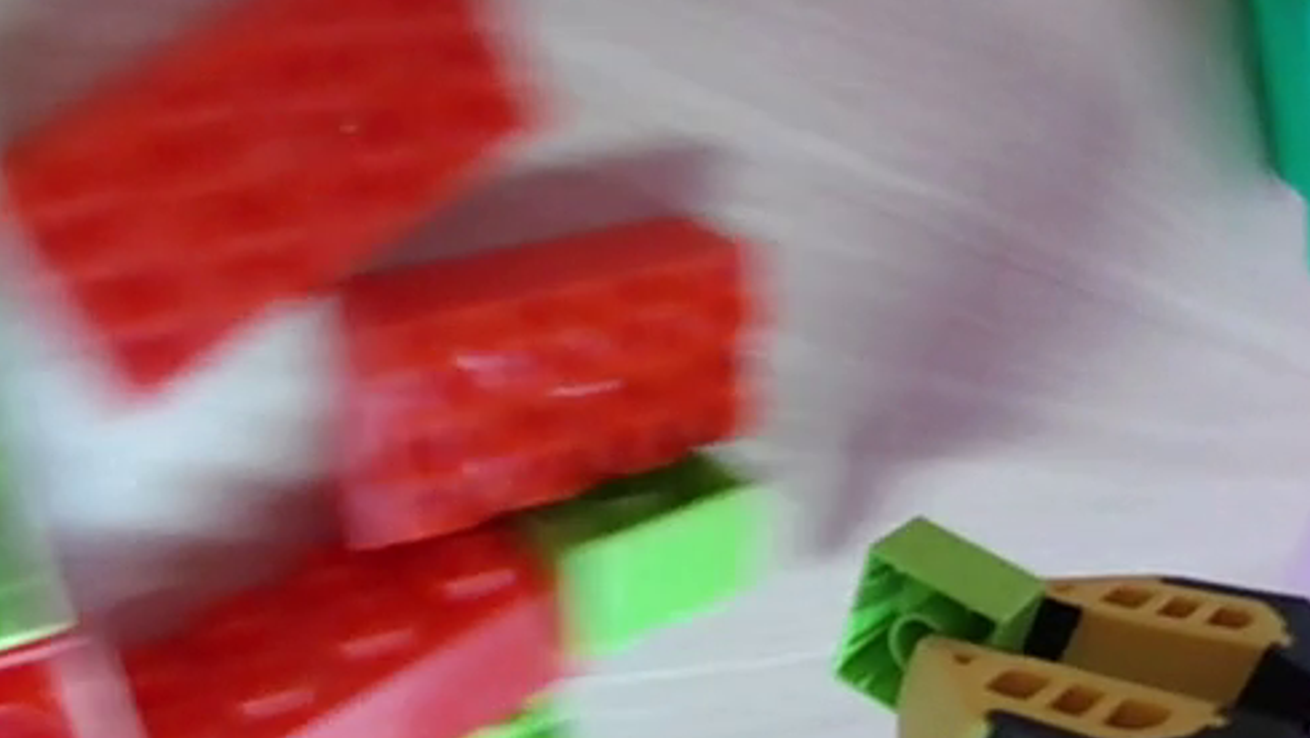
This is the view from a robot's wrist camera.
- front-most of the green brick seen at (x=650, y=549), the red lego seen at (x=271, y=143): the red lego
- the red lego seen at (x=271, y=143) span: 0.06 m
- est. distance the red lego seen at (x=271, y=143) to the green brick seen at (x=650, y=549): 0.08 m
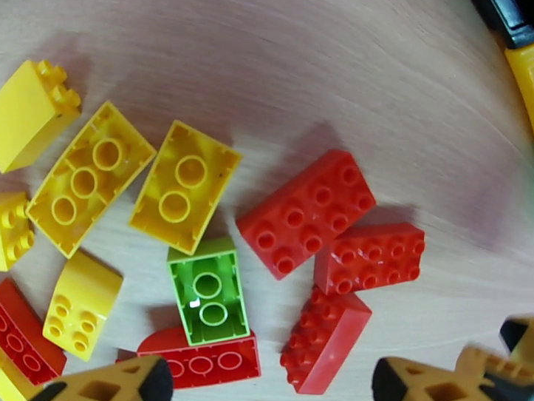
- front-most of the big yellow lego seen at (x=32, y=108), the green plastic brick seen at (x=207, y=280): the big yellow lego
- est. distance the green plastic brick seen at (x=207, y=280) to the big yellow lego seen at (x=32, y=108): 0.11 m
